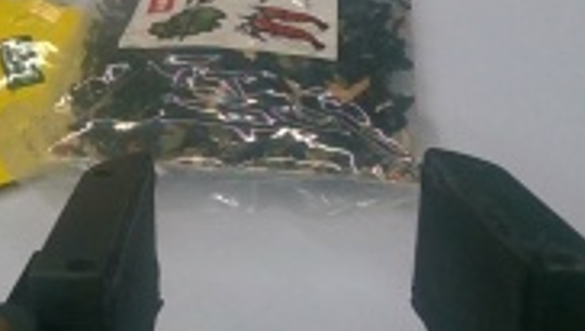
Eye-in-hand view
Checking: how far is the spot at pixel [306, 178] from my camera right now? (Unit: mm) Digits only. 284
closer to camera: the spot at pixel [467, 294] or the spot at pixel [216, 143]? spot at pixel [467, 294]
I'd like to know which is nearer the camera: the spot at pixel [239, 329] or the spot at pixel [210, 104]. spot at pixel [239, 329]
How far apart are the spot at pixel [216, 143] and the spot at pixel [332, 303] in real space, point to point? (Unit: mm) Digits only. 79
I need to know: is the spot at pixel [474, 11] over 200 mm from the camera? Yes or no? Yes.
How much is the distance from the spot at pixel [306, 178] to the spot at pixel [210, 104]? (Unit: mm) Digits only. 51
